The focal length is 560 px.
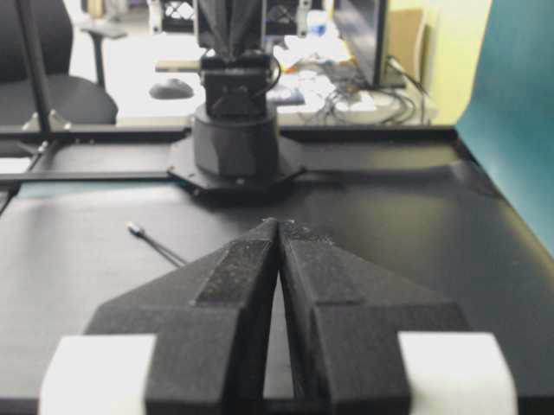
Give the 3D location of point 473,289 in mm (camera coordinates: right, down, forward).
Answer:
(208, 77, 584)

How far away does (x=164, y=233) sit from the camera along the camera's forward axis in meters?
0.66

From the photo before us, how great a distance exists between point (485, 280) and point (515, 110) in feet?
0.79

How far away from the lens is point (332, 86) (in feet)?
3.85

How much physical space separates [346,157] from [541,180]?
286 mm

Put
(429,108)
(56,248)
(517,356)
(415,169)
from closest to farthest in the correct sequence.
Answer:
(517,356) < (56,248) < (415,169) < (429,108)

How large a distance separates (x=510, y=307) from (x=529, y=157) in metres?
0.21

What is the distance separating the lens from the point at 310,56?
1356mm

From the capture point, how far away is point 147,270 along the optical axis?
0.60 meters

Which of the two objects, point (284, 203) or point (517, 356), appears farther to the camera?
point (284, 203)

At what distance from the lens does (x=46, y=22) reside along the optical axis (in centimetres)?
163.4

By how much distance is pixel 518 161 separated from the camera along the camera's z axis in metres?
0.70

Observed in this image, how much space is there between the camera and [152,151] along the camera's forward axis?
852 mm

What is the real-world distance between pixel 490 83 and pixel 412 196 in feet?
0.62

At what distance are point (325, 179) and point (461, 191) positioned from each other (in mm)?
186

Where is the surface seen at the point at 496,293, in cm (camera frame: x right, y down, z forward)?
(22.9, 8.0, 57.8)

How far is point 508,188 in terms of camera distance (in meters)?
0.73

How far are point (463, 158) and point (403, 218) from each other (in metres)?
0.22

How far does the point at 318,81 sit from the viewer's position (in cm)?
120.0

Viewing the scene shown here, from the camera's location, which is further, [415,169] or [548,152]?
[415,169]

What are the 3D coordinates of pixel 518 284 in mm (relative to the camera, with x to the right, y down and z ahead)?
(258, 72, 592)

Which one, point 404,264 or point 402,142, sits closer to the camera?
point 404,264

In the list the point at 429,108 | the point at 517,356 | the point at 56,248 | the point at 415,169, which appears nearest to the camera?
the point at 517,356
